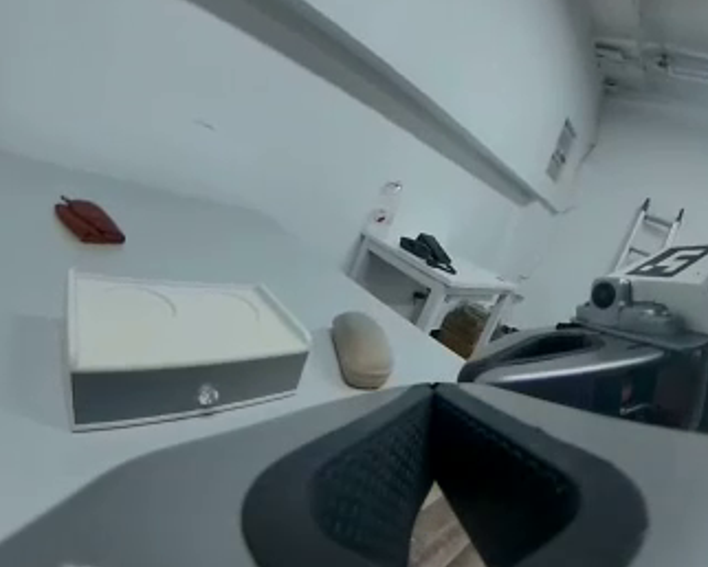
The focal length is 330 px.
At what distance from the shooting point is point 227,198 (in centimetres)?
120.3

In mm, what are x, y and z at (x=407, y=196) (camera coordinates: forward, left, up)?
(1726, -280, 466)

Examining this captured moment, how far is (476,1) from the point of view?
117.5 centimetres

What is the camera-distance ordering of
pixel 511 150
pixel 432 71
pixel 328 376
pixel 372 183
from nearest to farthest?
pixel 328 376 → pixel 432 71 → pixel 372 183 → pixel 511 150

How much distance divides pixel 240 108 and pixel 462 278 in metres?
1.15

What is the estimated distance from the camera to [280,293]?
2.214 ft

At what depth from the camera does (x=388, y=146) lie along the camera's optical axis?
148.8cm

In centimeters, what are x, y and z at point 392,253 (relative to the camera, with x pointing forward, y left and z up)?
(154.1, -17.6, 13.7)

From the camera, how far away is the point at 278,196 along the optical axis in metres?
1.31

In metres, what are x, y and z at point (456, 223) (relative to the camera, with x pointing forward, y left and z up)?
(2.104, -0.672, 0.398)

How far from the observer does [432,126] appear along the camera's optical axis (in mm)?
1578

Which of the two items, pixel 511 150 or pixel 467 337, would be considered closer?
pixel 511 150

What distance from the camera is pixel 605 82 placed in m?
2.44

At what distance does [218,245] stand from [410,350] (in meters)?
0.51

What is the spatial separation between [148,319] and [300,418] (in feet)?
0.97

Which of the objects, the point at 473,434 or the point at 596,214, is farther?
the point at 596,214

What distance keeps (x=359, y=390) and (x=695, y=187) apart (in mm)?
3658

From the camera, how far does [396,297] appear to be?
2066mm

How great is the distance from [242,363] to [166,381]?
7.5 cm

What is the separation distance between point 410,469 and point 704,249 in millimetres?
219

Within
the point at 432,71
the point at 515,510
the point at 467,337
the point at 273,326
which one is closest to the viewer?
the point at 515,510

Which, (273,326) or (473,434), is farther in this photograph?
(273,326)

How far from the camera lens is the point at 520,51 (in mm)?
1508
